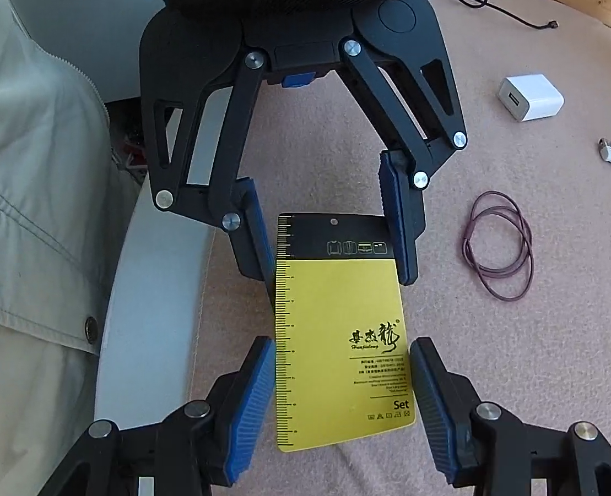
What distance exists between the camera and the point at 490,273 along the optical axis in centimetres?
16.3

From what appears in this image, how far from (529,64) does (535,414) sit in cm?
30.5

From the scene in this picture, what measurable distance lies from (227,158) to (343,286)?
0.211 feet

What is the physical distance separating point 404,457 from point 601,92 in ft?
1.290

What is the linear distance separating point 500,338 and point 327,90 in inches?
7.69

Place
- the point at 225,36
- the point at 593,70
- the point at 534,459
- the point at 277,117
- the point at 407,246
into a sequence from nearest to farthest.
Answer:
the point at 534,459 < the point at 225,36 < the point at 407,246 < the point at 277,117 < the point at 593,70

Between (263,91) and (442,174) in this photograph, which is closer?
(442,174)

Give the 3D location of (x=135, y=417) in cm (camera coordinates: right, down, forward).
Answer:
(-9.1, 8.6, 14.6)

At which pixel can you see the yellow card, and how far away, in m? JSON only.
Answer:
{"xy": [340, 316], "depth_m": 0.125}

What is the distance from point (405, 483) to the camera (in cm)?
12.6

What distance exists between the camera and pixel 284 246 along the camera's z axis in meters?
0.138

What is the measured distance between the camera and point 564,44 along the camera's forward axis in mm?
267

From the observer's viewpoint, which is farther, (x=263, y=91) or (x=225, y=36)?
(x=263, y=91)

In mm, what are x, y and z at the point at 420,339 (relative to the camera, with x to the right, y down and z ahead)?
(38, 31, 107)

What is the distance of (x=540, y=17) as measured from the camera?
0.957ft

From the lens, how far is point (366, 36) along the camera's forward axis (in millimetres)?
103

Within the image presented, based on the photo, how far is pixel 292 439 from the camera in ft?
0.353

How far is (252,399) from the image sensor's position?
0.279ft
